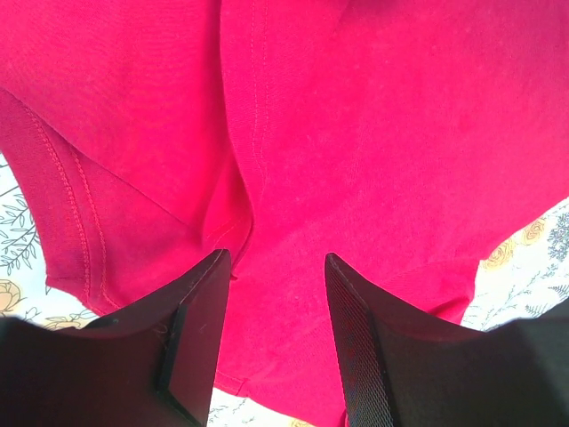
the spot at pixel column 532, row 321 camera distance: 33 mm
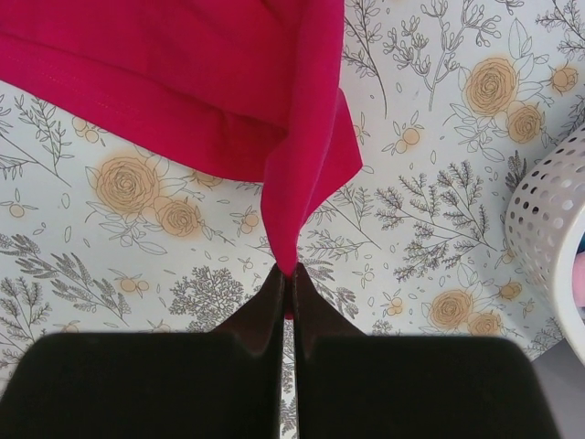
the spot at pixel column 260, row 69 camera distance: 221 mm
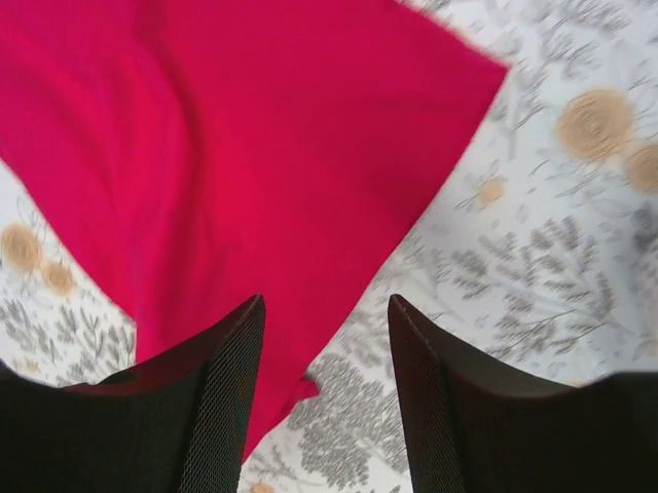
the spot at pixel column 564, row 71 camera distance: 227 mm
